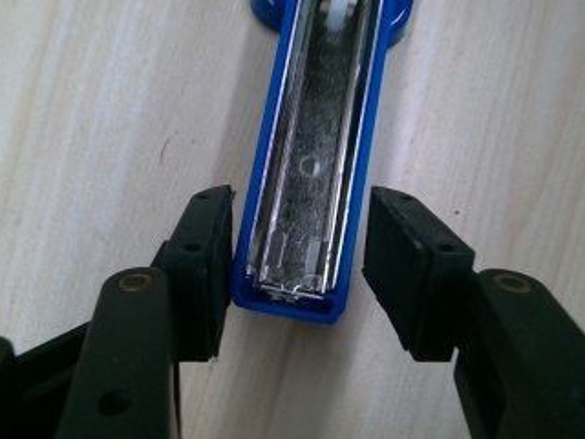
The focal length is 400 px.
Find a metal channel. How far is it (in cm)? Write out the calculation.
Pixel: (295, 251)
Edges: (270, 138), (355, 153)
Size in the image = √((355 - 270)² + (153 - 138)²) = 86 px
Actual size ≈ 2.0 cm
Depth = focal length · actual size / size in the image = 400 · 2.0 / 86 = 9.3 cm
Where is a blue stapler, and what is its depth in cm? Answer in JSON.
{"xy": [337, 32], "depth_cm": 9.7}
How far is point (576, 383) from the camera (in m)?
0.051
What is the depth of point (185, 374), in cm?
11.7
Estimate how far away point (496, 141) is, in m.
0.127
